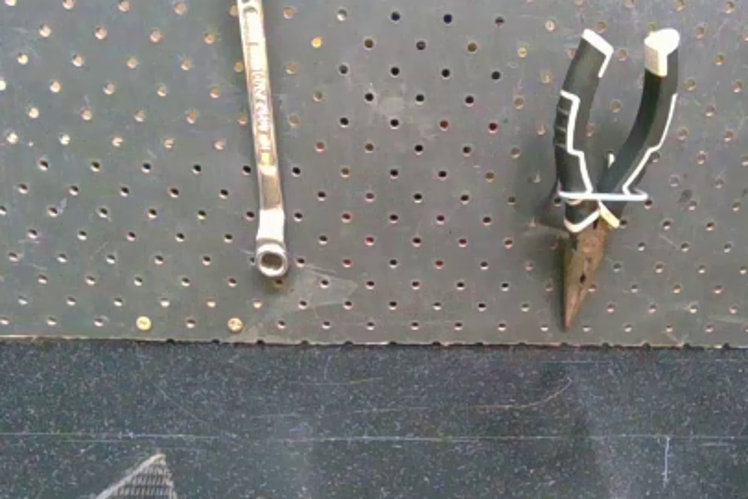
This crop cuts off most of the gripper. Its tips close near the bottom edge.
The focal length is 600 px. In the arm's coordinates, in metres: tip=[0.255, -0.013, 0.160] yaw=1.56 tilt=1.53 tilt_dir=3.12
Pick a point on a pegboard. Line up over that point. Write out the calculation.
Pegboard: pixel (56, 135)
Going straight down, the gripper lands: below the picture
Error right in the picture ≈ -0.213 m
Error up in the picture ≈ 0.217 m
Picture right, in the arm's axes = (cos(yaw), sin(yaw)) = (cos(1.56), sin(1.56)) = (0.011, 1.000)
Picture up, in the arm's axes = (-sin(yaw), cos(yaw)) = (-1.000, 0.011)
Move = error right · picture right + error up · picture up = -0.213 · (0.011, 1.000) + 0.217 · (-1.000, 0.011) = (-0.219, -0.211) m
Goal = tip + move = (0.255, -0.013) + (-0.219, -0.211) = (0.036, -0.224) m
Distance to move = √((-0.219)² + (-0.211)²) = 0.304 m
Lined up to begin with (within 0.02 m)? 0.304 ≥ 0.02, so no
